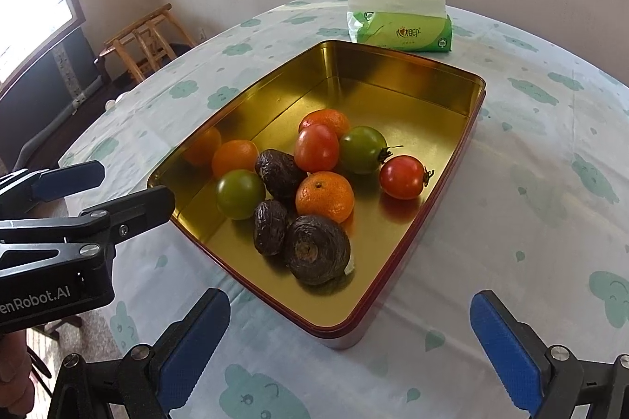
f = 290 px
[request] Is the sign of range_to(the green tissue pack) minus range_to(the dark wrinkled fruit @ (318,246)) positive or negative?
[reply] positive
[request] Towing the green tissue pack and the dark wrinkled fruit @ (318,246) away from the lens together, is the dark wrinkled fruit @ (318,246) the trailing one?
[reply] yes
